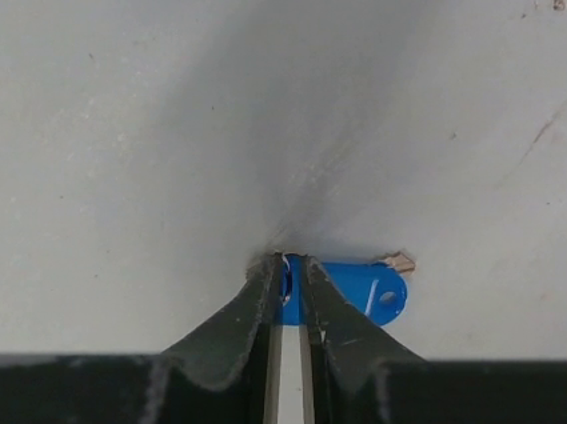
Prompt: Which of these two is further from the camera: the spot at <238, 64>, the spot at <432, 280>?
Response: the spot at <432, 280>

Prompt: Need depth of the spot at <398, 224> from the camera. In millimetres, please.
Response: 163 mm

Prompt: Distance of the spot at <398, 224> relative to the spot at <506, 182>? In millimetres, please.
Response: 37 mm

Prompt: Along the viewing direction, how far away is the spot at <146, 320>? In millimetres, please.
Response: 165 mm

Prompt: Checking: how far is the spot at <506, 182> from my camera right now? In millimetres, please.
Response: 163 mm

